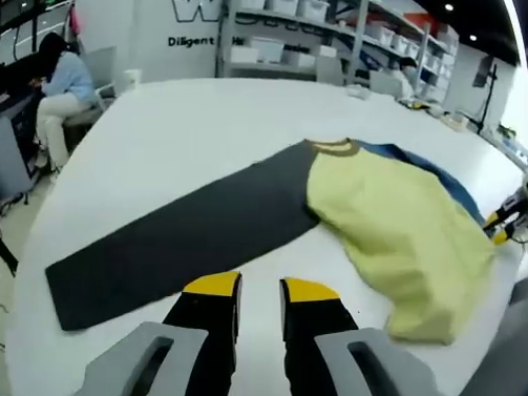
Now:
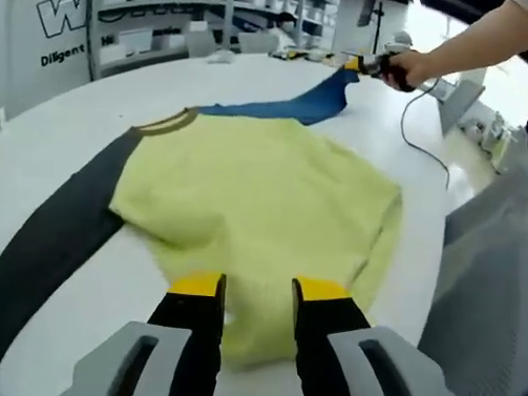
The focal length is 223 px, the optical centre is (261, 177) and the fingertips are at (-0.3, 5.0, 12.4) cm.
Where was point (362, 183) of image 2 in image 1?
[473, 239]
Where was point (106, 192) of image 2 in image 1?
[300, 191]
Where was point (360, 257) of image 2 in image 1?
[465, 291]
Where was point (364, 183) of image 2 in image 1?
[474, 240]
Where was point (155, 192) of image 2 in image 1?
[353, 204]
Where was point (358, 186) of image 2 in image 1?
[470, 241]
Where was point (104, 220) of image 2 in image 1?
[303, 213]
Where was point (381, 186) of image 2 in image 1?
[484, 245]
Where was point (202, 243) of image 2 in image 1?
[386, 253]
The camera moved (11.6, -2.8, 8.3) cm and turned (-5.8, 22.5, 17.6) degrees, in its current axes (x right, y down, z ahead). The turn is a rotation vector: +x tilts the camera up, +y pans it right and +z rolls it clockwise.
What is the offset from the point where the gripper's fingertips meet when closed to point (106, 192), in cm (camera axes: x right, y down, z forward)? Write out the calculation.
In image 1: (300, 191)
Lens distortion: too large to triangulate
Estimated depth ≈ 21.6 cm
Right of the camera ≈ -18.3 cm
Down from the camera ≈ 1.8 cm
Offset = (right, down, depth) - fingertips = (-18.3, 1.8, 21.6) - (-0.3, 5.0, 12.4) = (-18.0, -3.2, 9.2) cm
Between the fingers? no
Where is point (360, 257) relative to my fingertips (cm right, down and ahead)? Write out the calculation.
In image 1: (465, 291)
Lens distortion: too large to triangulate
Estimated depth ≈ 18.9 cm
Right of the camera ≈ 9.5 cm
Down from the camera ≈ 7.7 cm
Offset = (right, down, depth) - fingertips = (9.5, 7.7, 18.9) - (-0.3, 5.0, 12.4) = (9.8, 2.7, 6.5) cm
Between the fingers? no
